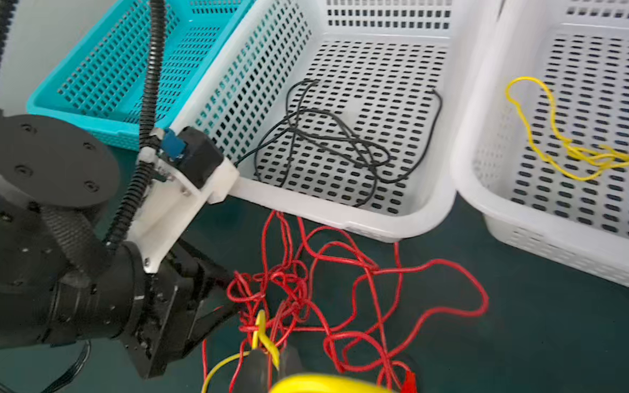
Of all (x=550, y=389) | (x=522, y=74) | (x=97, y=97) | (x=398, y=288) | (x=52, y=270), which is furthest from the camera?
(x=97, y=97)

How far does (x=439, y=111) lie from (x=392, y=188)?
0.318ft

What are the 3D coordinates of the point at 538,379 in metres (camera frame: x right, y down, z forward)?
(0.155, 0.119, 0.287)

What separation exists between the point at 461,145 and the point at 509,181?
11.8cm

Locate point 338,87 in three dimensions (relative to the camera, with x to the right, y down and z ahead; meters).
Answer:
(0.029, -0.134, 0.468)

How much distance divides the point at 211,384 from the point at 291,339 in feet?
0.262

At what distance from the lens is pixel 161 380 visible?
0.333 m

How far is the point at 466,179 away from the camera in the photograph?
0.822 feet

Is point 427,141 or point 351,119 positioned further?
point 351,119

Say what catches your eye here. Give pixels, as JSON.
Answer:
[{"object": "yellow cable", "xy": [353, 390]}]

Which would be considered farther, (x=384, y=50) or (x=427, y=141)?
(x=384, y=50)

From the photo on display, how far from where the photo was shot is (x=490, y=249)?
0.337 meters

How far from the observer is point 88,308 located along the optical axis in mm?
203

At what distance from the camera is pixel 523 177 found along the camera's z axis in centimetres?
35.3

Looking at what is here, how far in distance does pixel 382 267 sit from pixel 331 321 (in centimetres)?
6.5

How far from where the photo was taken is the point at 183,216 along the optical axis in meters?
0.242

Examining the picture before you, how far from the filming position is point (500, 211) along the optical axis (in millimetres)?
236

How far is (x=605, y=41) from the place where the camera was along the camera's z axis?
413 mm
